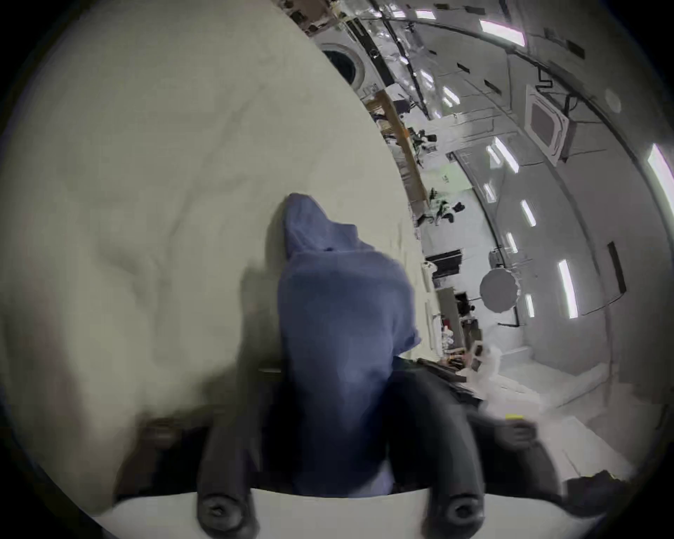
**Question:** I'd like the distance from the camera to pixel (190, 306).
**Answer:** 61 mm

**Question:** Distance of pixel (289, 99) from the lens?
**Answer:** 152 mm

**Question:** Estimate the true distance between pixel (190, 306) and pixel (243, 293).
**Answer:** 27 mm

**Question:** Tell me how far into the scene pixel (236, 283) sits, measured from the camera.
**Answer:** 83 mm

